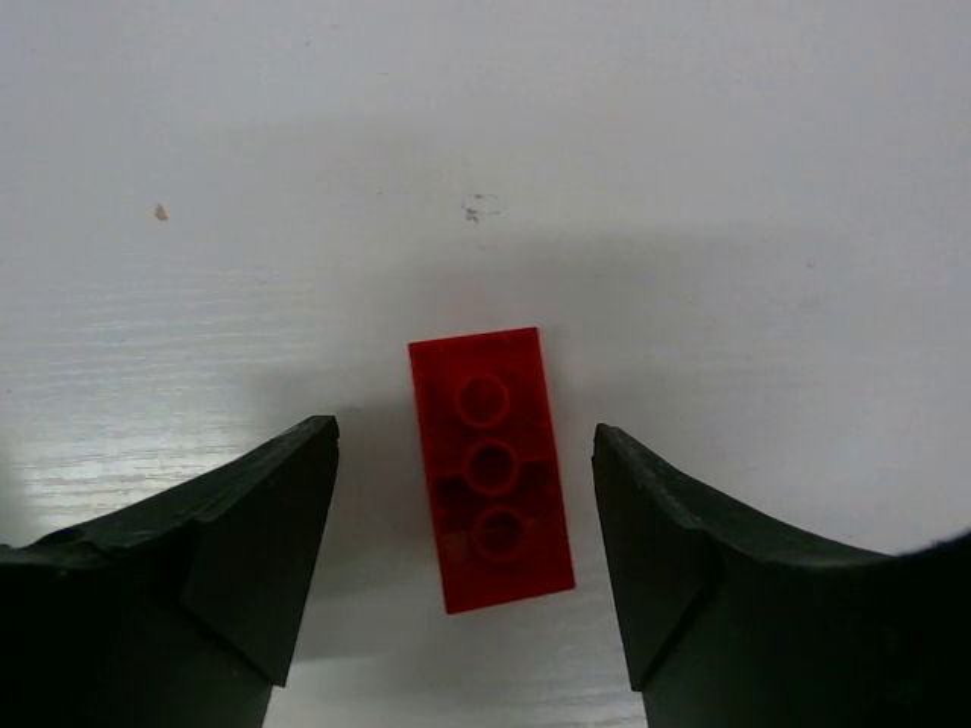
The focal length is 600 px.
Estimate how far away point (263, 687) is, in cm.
10.5
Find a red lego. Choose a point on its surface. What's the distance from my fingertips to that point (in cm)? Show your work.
Where the fingertips would meet: pixel (461, 436), depth ≈ 14.9 cm
Red lego: pixel (480, 385), depth ≈ 14.1 cm
Ahead = object depth - fingertip depth = 14.1 - 14.9 = -0.8 cm
Right of the fingertips ≈ 0.5 cm
Down from the fingertips ≈ -1.3 cm
Total distance = √(ahead² + right² + down²) = √((-0.8)² + 0.5² + (-1.3)²) = 1.6 cm
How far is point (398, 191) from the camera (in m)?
0.162
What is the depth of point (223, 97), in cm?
15.6
